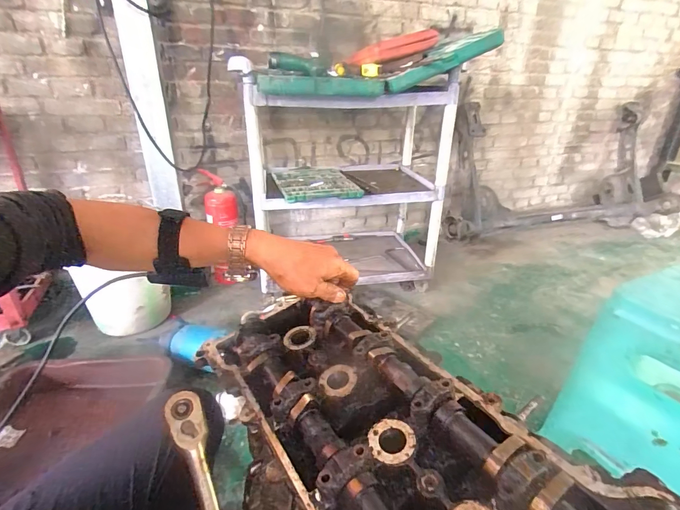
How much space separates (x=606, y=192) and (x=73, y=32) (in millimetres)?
2723

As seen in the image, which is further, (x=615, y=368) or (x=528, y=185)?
(x=528, y=185)

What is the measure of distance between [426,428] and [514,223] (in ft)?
5.991

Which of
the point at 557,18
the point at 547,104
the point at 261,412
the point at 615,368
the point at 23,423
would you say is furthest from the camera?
the point at 547,104

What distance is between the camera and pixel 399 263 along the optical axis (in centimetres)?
157.1

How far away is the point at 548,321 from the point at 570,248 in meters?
0.814

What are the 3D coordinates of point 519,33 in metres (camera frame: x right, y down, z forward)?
(0.884, -1.092, 1.803)

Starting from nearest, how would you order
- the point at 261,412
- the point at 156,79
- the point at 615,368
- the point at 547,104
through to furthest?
the point at 261,412 → the point at 615,368 → the point at 156,79 → the point at 547,104

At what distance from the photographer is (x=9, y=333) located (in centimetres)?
114.7

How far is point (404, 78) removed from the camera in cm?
107.0

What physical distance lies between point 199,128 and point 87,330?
847 mm

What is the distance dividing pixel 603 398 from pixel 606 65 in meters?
2.178

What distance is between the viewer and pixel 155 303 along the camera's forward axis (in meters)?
1.281

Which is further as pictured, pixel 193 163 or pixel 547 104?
pixel 547 104

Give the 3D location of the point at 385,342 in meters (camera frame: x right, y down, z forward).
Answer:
(0.048, 0.094, 0.388)

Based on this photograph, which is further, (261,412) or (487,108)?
(487,108)

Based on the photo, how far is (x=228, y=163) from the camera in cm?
151.8

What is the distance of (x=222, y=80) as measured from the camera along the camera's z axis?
138.5 cm

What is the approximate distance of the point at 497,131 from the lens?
78.71 inches

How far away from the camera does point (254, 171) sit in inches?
47.36

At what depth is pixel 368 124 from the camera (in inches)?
66.48

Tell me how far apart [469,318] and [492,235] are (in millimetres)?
790

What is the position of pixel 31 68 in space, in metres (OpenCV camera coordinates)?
(-0.970, -0.586, 1.145)
